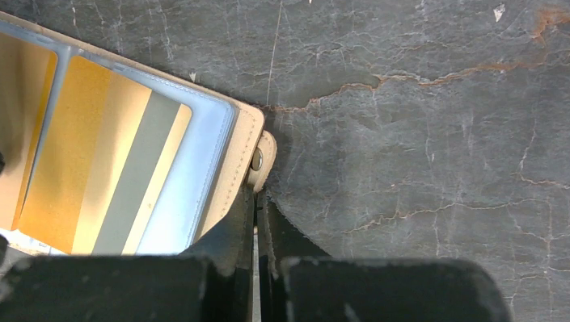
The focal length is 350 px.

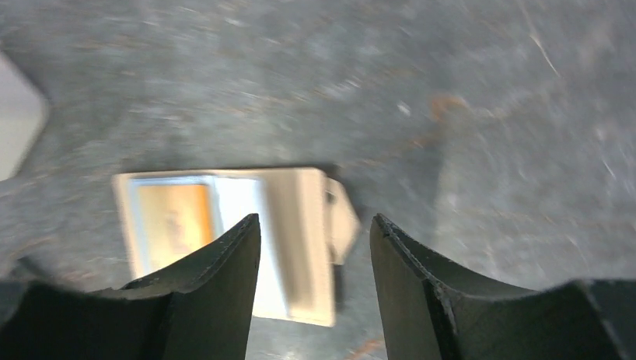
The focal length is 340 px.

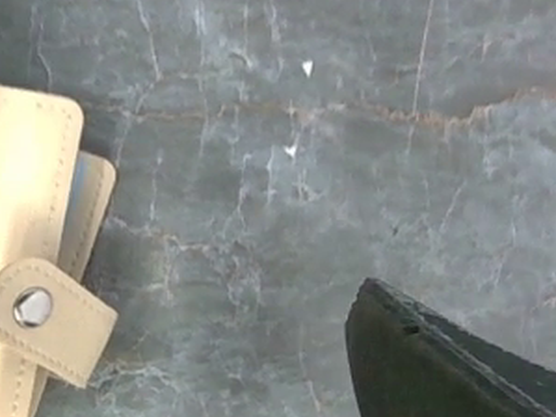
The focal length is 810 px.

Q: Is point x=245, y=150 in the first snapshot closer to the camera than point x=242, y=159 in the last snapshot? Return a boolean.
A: True
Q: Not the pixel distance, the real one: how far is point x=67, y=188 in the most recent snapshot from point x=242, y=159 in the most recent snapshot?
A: 5.6cm.
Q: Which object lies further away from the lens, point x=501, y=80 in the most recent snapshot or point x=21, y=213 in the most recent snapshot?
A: Point x=501, y=80 in the most recent snapshot.
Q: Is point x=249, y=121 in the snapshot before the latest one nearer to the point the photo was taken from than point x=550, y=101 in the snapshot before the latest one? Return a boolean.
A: False
